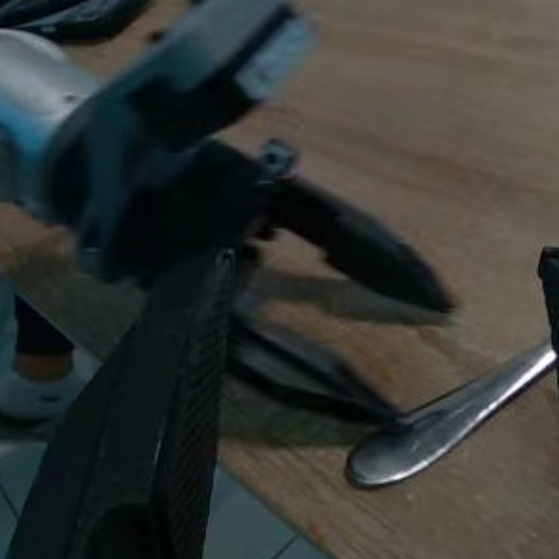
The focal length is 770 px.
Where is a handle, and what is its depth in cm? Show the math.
Position in the image: (423, 437)
Edges: (441, 396), (464, 439)
Size in pixels = √((464 − 441)² + (439 − 396)²) = 49 px
True size ≈ 1.3 cm
Depth = focal length × true size ÷ size in pixels = 770 × 1.3 ÷ 49 = 20.4 cm
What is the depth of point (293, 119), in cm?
35.8
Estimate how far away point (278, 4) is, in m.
0.195
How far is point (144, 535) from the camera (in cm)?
6.8
